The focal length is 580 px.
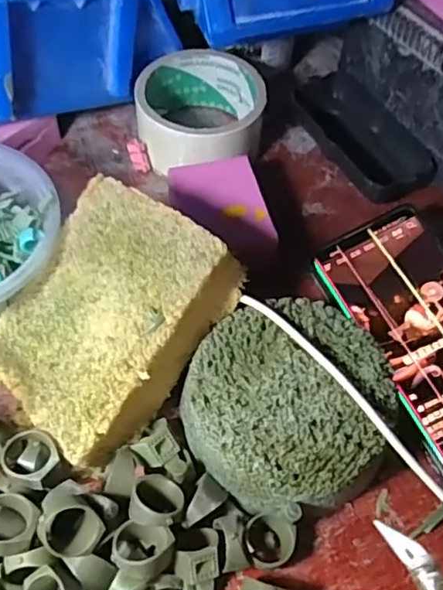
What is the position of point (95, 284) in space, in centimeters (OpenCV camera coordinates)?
(-6.3, -0.5, 29.0)

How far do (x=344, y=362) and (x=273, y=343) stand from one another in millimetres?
36

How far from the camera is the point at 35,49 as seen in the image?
362mm

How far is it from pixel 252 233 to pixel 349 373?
4.25 inches

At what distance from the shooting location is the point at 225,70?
429 mm

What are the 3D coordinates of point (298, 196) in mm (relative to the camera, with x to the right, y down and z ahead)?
(53, -67, 410)

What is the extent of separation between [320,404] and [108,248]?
0.13 meters

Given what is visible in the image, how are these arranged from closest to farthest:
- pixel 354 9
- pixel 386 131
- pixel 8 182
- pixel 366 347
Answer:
pixel 366 347, pixel 8 182, pixel 354 9, pixel 386 131

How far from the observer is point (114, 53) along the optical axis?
0.40 metres

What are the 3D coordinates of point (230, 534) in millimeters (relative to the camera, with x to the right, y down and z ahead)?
(4, 109, 253)

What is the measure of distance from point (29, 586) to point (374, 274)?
25.1 centimetres

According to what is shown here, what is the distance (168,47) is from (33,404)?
0.27 metres

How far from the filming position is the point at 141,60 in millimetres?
408

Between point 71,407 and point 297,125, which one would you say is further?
point 297,125

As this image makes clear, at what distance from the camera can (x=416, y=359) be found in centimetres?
32.1

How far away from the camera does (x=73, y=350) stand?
11.08 inches

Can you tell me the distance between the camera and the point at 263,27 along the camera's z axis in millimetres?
365

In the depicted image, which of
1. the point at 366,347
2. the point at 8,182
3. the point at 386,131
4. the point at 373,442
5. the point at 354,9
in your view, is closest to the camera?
the point at 373,442

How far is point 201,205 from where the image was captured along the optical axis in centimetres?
35.8

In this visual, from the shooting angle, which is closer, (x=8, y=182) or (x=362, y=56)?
(x=8, y=182)

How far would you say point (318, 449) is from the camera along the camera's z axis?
0.26m

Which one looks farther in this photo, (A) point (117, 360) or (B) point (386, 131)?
(B) point (386, 131)

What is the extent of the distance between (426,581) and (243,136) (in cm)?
29.4
